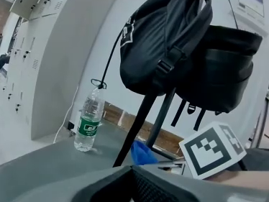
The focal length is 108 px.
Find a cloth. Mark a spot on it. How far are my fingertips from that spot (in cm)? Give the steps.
Where the fingertips would meet: at (139, 165), depth ≈ 11.0 cm
Cloth: at (142, 152), depth ≈ 26.0 cm
Forward = object depth - fingertip depth = 26.0 - 11.0 = 15.0 cm
Right of the fingertips ≈ 1.7 cm
Down from the fingertips ≈ 3.8 cm
Distance = sqrt(forward^2 + right^2 + down^2) = sqrt(15.0^2 + 1.7^2 + 3.8^2) = 15.6 cm
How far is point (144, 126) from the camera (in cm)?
85.5
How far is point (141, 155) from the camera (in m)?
0.255
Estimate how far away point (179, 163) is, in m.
0.160
